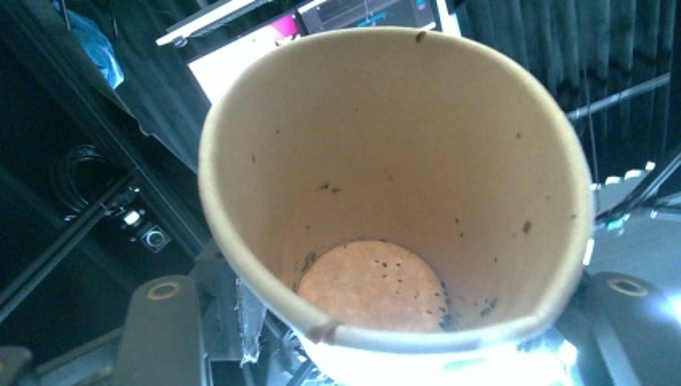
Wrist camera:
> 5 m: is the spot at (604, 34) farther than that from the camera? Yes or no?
no
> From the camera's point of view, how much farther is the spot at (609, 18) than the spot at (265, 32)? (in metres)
approximately 0.44 m
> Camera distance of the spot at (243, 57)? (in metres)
approximately 1.83 m
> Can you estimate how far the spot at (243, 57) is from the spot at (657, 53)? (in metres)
approximately 2.77 m
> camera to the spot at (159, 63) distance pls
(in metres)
approximately 1.86 m
